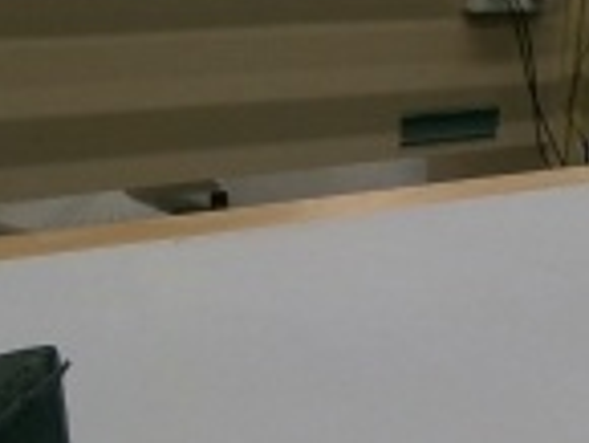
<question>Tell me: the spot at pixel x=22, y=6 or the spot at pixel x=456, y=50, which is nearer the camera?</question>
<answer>the spot at pixel x=22, y=6</answer>
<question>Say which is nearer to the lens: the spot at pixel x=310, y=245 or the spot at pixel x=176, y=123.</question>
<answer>the spot at pixel x=310, y=245</answer>
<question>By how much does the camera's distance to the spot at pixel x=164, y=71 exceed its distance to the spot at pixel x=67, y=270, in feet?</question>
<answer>roughly 3 feet</answer>
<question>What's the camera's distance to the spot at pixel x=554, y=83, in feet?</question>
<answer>roughly 6 feet</answer>
